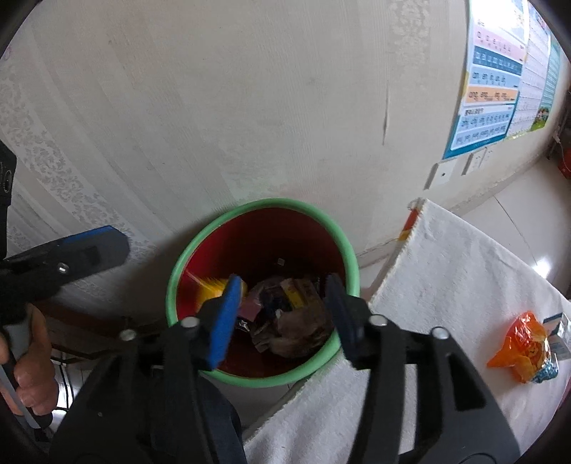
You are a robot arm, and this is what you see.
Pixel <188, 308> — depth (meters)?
0.282 meters
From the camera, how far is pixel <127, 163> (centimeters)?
21.9 centimeters
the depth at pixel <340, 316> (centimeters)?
8.9 centimeters
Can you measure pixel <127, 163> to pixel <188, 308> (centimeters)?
21.9 centimeters
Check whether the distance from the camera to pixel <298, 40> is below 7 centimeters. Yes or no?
no
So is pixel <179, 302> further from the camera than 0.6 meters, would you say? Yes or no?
no
